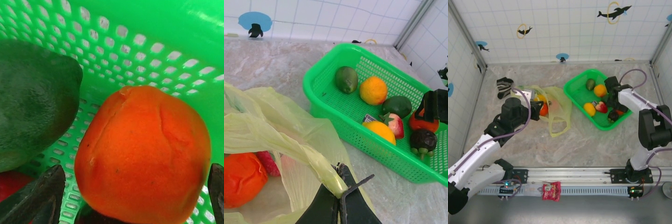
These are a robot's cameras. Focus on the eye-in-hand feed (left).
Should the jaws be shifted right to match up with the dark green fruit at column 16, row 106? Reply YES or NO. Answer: NO
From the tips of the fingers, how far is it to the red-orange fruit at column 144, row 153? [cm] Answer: That's about 1.4 cm.
